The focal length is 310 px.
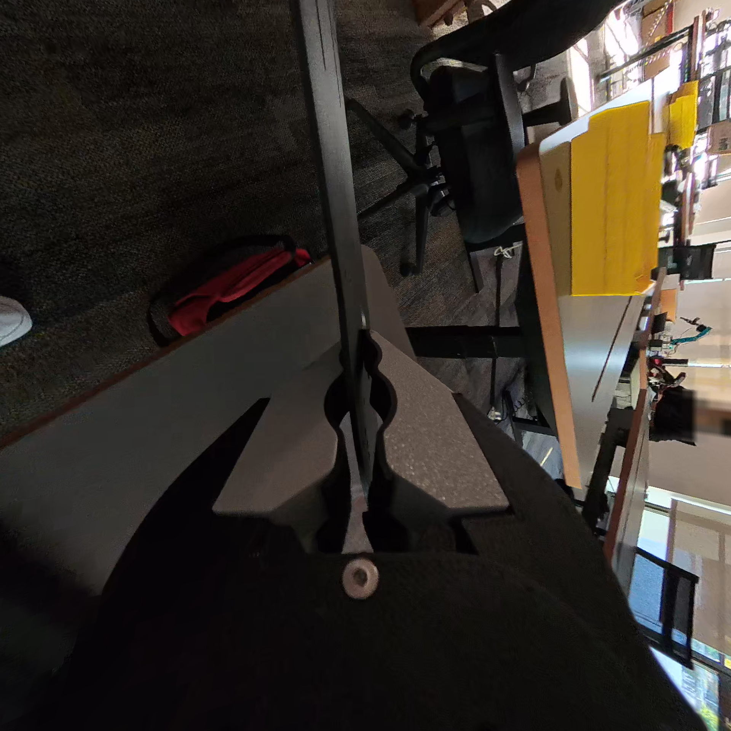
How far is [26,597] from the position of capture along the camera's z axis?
0.474 ft

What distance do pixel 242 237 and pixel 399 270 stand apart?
0.71 meters

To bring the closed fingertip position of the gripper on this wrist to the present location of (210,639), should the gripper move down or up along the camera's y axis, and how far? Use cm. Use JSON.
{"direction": "down", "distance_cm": 5.2}

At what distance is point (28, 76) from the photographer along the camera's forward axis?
0.60 meters

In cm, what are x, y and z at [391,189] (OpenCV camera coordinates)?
(10.8, -74.3, 129.4)

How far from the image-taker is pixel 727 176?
13.924ft

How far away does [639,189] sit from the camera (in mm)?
469

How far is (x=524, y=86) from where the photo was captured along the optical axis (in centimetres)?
209.7

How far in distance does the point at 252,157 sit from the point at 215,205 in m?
0.20

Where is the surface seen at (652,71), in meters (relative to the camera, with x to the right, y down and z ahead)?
(3.674, -3.767, 3.922)

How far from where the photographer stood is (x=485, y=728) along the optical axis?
0.121ft

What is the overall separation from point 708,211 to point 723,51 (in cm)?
216.4

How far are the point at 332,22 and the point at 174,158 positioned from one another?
0.93m

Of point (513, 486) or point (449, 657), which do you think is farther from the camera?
point (513, 486)

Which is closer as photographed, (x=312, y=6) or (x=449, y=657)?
(x=449, y=657)

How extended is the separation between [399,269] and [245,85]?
2.585ft

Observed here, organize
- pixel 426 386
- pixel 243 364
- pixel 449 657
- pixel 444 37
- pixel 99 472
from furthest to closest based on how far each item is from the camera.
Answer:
pixel 444 37 > pixel 243 364 > pixel 99 472 > pixel 426 386 > pixel 449 657

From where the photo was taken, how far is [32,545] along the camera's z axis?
15.3 cm

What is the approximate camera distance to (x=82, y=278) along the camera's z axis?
67.2 cm

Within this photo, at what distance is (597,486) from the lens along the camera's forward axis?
4.588 ft

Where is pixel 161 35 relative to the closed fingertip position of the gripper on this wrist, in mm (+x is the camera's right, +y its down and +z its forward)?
(-491, -782, 587)

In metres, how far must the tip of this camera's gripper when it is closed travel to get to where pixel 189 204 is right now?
0.89

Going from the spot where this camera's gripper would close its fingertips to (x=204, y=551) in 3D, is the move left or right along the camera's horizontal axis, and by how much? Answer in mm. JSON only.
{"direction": "left", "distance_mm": 29}

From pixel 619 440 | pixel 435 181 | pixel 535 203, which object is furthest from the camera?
pixel 619 440

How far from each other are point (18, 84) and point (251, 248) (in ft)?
1.63

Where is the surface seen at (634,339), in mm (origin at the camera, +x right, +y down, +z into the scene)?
(1808, -178, 2059)

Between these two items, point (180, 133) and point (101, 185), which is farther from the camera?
point (180, 133)
